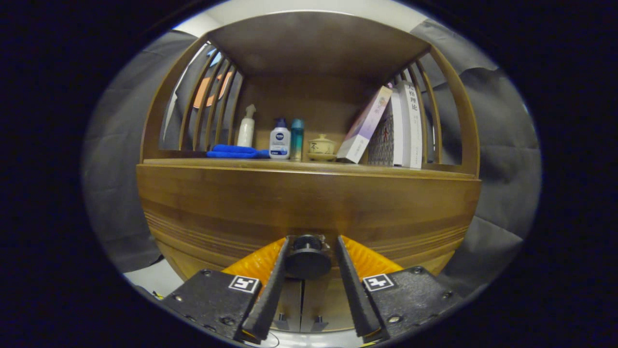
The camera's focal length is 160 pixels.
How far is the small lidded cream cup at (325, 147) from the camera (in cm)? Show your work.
Actual size ≈ 6.9 cm
Edge pixels: (308, 147), (335, 148)
Size in the image = √((335 − 308)² + (148 − 147)²) = 27 px
Distance from the camera = focal length × actual size ÷ size in the image = 160 × 6.9 ÷ 27 = 40.9 cm
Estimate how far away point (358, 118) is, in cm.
39.2
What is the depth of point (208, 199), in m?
0.130
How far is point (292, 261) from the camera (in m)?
0.102
